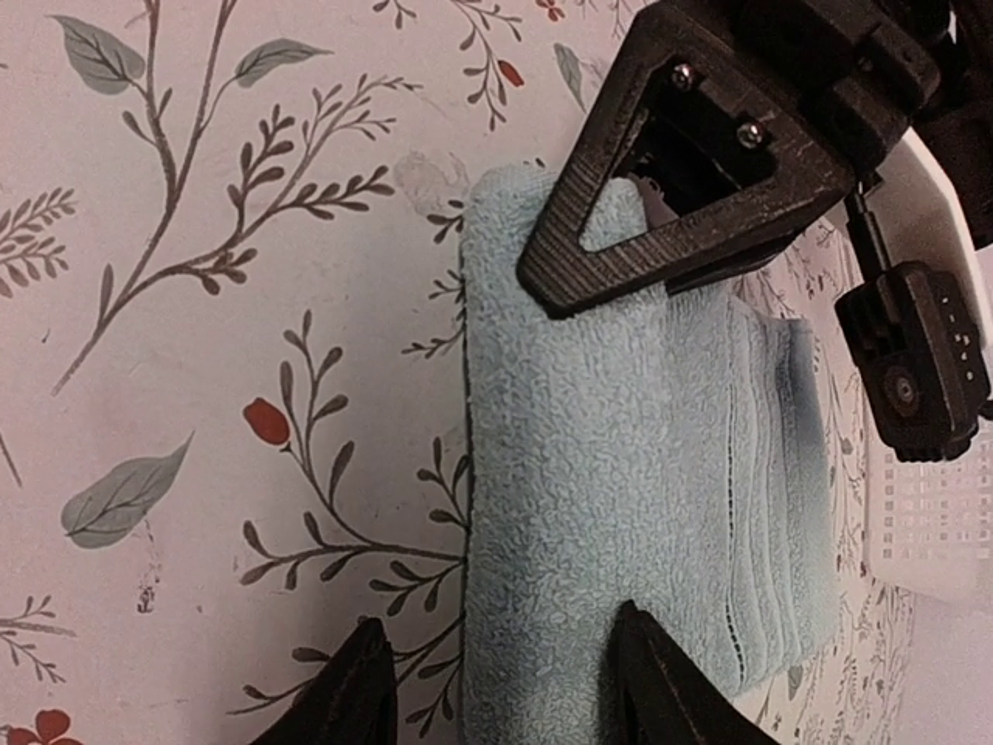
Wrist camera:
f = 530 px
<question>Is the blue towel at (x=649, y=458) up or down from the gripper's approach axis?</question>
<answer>up</answer>
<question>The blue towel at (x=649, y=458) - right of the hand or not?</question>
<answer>yes</answer>
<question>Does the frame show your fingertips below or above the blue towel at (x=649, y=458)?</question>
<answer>below</answer>
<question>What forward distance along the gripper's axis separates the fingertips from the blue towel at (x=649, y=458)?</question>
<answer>3.0 cm</answer>
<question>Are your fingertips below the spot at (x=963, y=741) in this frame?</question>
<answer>no</answer>
